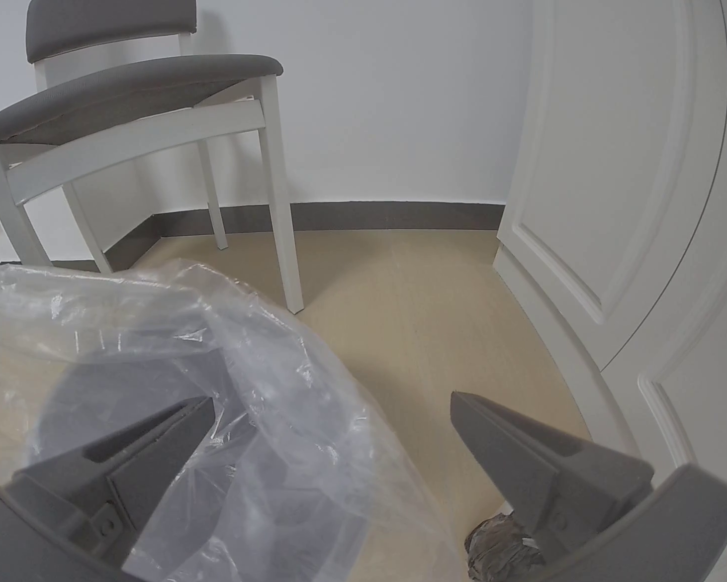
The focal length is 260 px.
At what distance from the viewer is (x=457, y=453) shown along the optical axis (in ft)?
1.05

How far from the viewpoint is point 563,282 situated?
1.305ft

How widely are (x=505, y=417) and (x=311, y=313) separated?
0.47 meters

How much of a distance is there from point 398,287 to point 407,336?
0.471ft

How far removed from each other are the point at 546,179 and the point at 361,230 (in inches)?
20.58

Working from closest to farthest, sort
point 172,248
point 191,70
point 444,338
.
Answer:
1. point 191,70
2. point 444,338
3. point 172,248

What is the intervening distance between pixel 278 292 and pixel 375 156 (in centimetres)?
45.2

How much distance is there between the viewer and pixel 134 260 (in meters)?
0.61

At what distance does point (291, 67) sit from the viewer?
19.27 inches

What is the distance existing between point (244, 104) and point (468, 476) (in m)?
0.56

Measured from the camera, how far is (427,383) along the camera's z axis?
1.336 ft

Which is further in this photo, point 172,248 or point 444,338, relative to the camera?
point 172,248

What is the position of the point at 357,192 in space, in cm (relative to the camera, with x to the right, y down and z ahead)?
(-1.4, -28.7, 72.7)

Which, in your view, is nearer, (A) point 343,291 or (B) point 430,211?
(A) point 343,291

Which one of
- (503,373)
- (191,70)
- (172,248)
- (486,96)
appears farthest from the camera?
(172,248)

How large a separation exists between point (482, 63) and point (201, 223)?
96.0 cm

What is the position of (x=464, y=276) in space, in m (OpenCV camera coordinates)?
(0.254, -0.034, 0.634)

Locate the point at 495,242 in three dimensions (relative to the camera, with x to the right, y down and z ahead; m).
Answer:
(0.420, -0.146, 0.775)

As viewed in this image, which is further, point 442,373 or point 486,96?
point 486,96

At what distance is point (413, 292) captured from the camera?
1.902 feet

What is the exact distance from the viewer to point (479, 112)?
59.2cm

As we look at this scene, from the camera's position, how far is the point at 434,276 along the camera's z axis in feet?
2.06

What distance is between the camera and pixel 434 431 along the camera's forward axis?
0.35 metres
